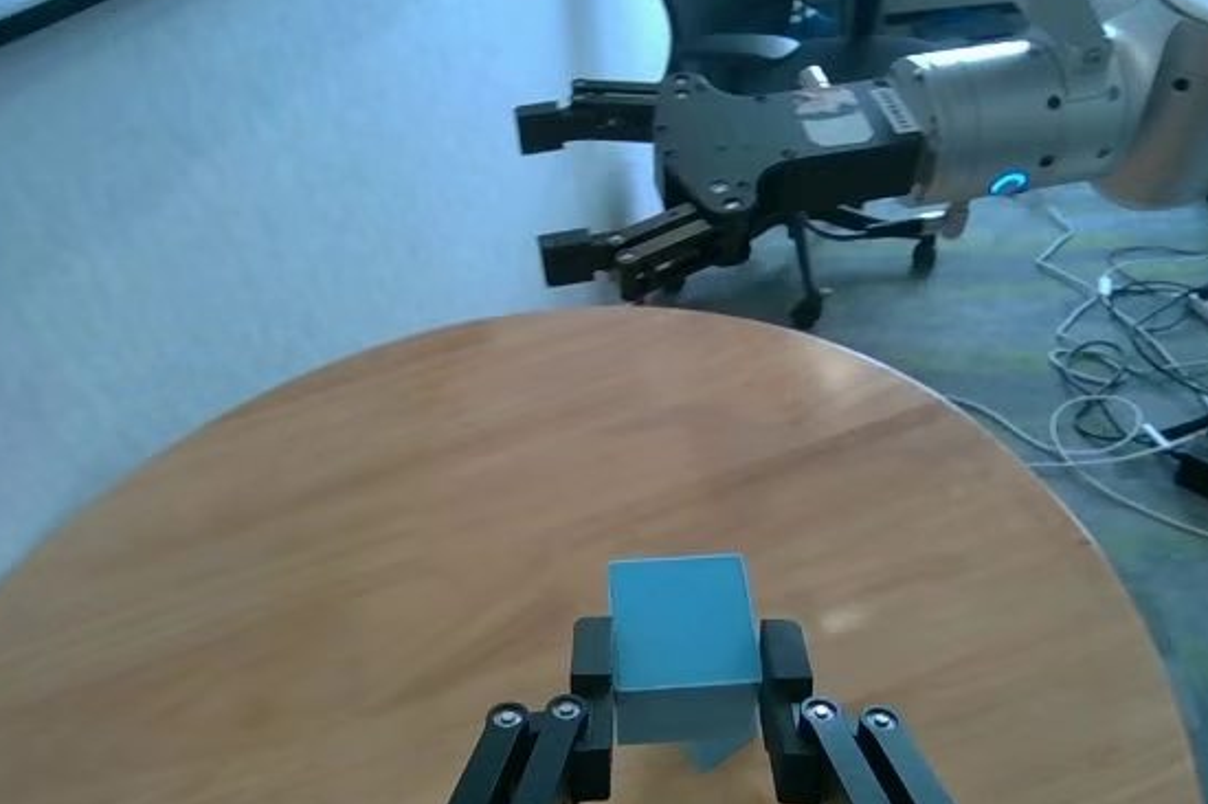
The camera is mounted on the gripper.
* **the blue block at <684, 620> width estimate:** 28 millimeters.
